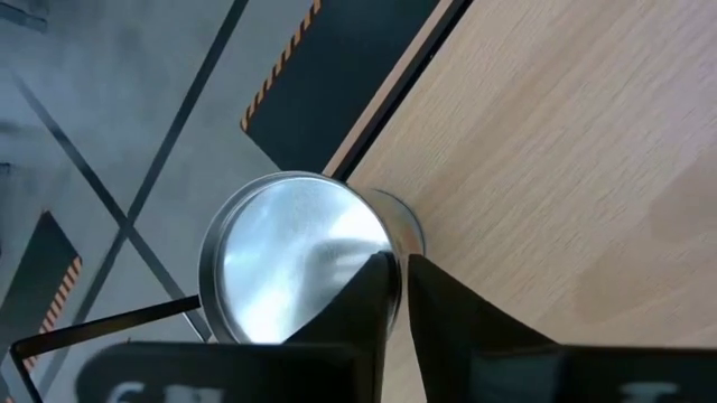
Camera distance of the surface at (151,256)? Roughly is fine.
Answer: About 1507 millimeters
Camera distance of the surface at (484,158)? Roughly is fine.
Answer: About 177 millimeters
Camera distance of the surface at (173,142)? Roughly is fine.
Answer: About 1450 millimeters
